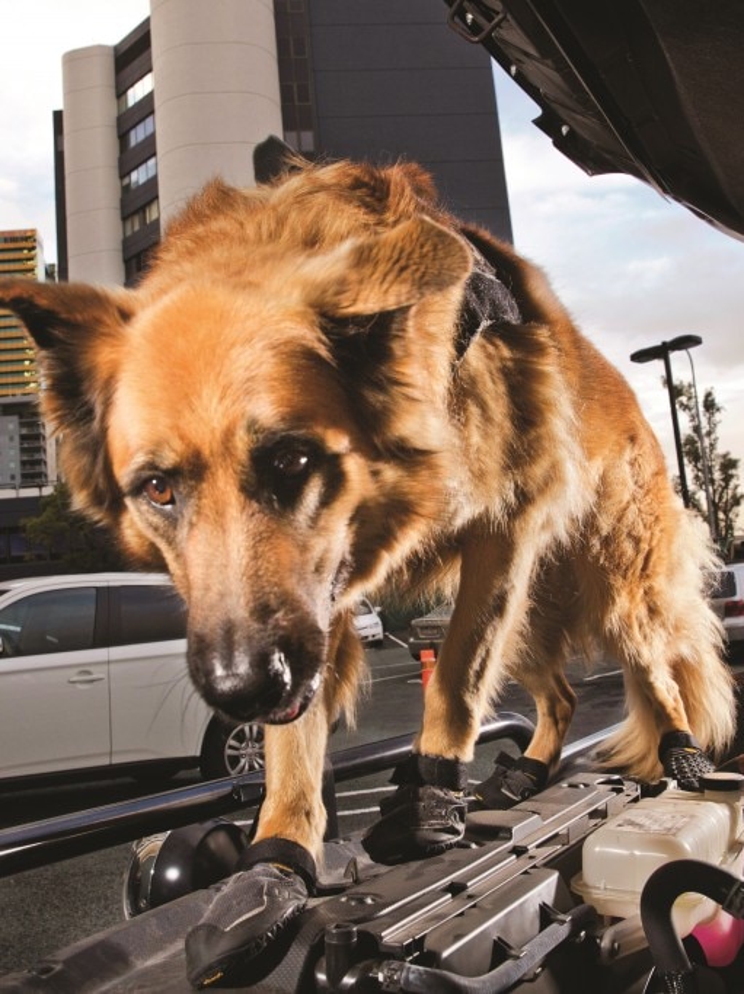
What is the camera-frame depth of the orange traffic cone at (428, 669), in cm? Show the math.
Edge pixels: (425, 648), (425, 689)
Physical span across the view ≈ 20.5 cm
Span in pixels = 689 - 648 = 41 px
Focal length ≈ 870 px
Distance = focal length * physical span / span in pixels = 870 * 20.5 / 41 = 435.0 cm
